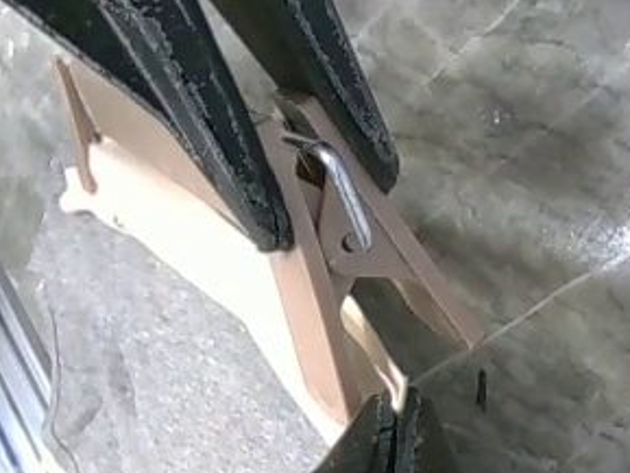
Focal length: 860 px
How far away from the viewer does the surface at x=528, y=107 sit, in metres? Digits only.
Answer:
0.223
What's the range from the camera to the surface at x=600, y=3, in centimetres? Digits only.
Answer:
20.6
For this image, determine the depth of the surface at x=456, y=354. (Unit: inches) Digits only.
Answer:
9.5
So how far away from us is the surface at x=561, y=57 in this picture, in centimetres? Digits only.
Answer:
21.5
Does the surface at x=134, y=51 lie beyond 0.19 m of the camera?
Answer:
No
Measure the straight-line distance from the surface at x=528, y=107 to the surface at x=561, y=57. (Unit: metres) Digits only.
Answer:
0.015
